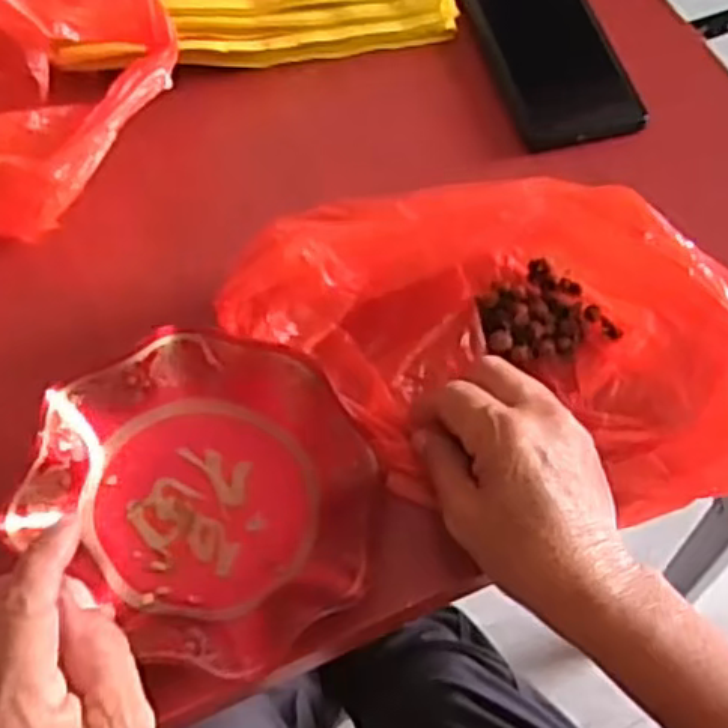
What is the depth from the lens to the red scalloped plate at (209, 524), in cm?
38.4
